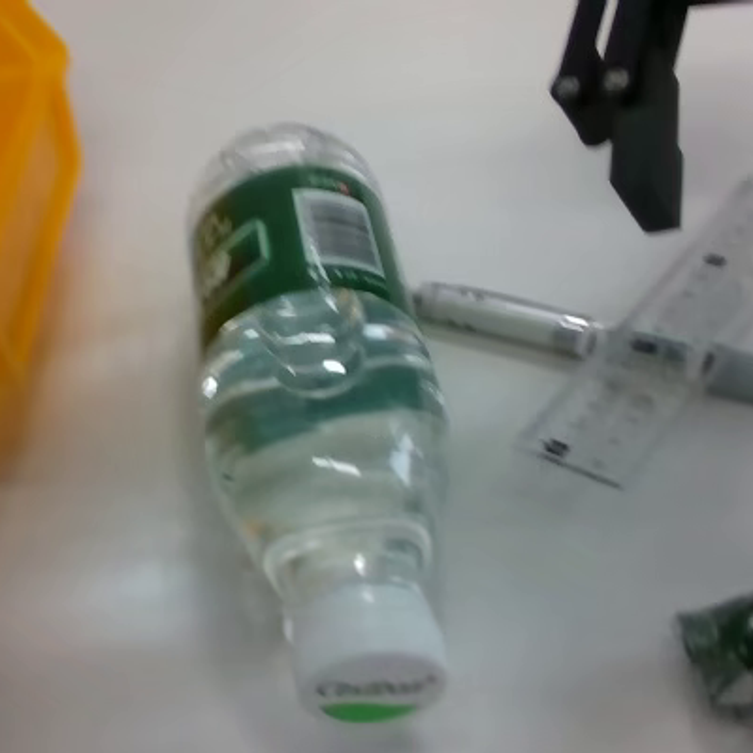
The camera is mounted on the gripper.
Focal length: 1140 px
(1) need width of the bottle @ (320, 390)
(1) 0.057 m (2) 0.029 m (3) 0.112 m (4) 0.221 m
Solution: 1
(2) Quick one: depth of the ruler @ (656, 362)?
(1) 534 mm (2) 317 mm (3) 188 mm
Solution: 2
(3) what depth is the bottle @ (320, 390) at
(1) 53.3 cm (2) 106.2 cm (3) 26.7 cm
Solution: 3
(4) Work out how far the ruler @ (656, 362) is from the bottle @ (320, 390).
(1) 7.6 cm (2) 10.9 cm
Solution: 2
